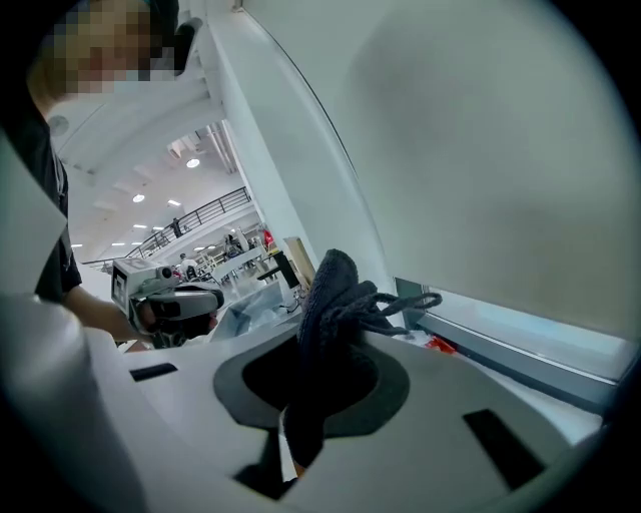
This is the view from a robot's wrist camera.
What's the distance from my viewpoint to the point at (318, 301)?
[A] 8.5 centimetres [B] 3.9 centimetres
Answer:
A
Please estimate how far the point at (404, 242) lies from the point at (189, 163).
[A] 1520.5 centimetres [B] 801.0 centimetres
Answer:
B
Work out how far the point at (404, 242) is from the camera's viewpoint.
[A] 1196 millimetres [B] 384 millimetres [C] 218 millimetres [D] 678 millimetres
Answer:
B
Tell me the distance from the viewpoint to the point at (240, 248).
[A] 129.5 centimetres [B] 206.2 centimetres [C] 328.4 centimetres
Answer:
B
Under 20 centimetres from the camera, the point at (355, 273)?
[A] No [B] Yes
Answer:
B
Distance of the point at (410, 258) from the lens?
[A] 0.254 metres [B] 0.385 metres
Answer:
B
